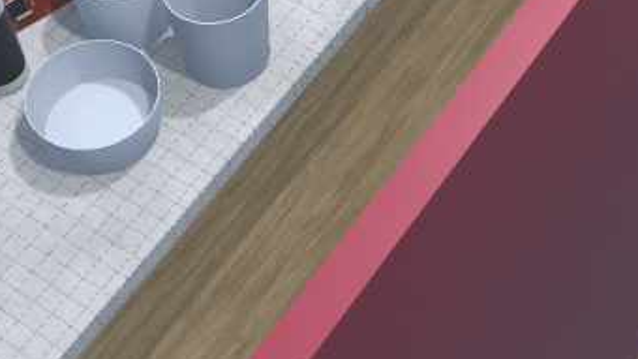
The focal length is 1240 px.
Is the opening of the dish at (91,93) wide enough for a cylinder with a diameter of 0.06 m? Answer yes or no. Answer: yes
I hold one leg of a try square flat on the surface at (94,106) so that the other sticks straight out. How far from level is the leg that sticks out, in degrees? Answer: 90 deg
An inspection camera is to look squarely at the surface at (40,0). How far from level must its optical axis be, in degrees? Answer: 0 deg
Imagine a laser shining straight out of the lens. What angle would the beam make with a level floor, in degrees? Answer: 57 deg
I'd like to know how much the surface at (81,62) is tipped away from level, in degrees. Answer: 82 deg
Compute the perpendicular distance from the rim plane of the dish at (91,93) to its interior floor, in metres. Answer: 0.05 m
